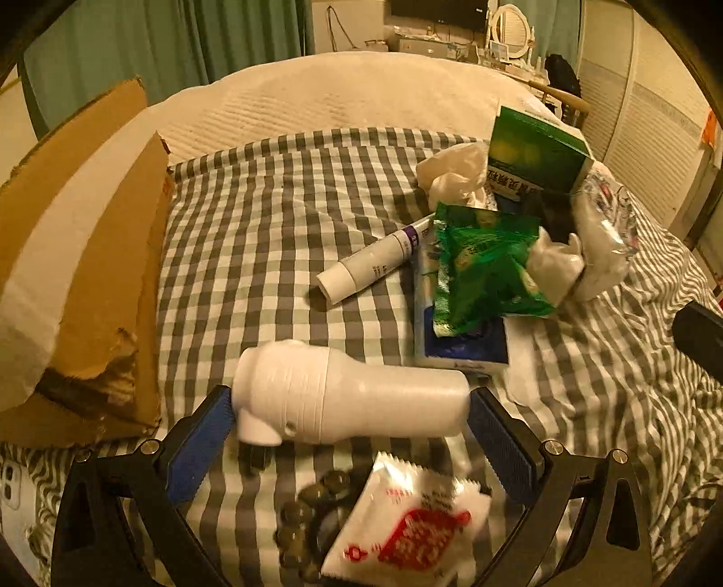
Query: Is the gap between the camera and the blue-and-white pack at pixel (461, 347) smaller than 0.31 meters?
Result: Yes.
Query: How far back from the lens is the green snack bag at pixel (483, 266) in m? Digits only.
Result: 0.122
Query: For my depth test, please say which of the surface at (350, 89) and the white tube at pixel (373, 263) is the farther object.
Result: surface at (350, 89)
Query: quick check: the white plastic bottle at pixel (347, 399) or the green box at pixel (533, 153) closer to cam?
Result: white plastic bottle
Query: For this photo, is the red-and-white sachet at pixel (406, 528) or the cloth at pixel (270, 216) closer to the camera?
Result: red-and-white sachet
Query: Estimate depth: the surface at (427, 416). Answer in m. Digits only.
Result: 0.101
Query: The surface at (251, 313): more than 0.22 meters from the lens or not?
Result: No.
Query: Need to know if the surface at (477, 284) is further from the camera than the surface at (373, 543).
Result: Yes.
